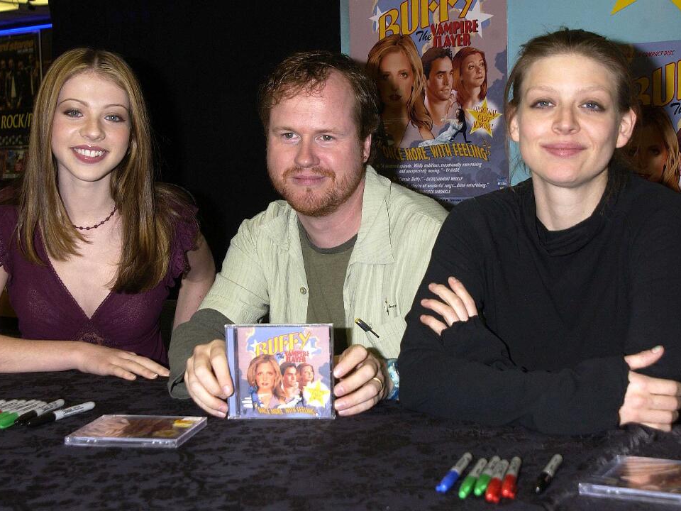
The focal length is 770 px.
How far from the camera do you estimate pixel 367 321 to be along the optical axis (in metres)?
2.06

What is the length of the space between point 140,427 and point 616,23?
2.04m

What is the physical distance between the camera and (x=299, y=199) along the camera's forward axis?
6.77ft

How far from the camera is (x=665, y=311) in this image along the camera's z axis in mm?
1462

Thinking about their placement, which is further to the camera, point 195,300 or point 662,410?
point 195,300

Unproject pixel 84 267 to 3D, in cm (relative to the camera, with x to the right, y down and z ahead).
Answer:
(-79, 4, 239)

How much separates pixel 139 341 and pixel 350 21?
1477mm

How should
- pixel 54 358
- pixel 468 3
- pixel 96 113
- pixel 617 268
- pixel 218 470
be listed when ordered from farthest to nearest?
pixel 468 3, pixel 96 113, pixel 54 358, pixel 617 268, pixel 218 470

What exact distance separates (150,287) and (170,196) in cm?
32

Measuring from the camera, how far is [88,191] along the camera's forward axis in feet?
7.84

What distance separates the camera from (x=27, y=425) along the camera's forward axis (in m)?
1.38

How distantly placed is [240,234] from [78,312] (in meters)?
0.56

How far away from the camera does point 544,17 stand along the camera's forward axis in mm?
2655

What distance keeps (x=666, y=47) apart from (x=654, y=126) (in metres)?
0.25

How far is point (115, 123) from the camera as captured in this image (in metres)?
2.33

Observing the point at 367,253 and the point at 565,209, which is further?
the point at 367,253

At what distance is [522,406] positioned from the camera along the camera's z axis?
1286mm

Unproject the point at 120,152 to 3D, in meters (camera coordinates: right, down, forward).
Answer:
(-0.66, -0.31, 2.33)

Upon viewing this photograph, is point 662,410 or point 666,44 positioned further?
point 666,44

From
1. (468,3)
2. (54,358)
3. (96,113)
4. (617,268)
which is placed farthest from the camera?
(468,3)

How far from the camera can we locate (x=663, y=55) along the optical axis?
249 centimetres

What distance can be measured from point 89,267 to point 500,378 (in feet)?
4.90

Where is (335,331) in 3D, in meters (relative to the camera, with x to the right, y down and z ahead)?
(-0.01, 0.21, 2.18)
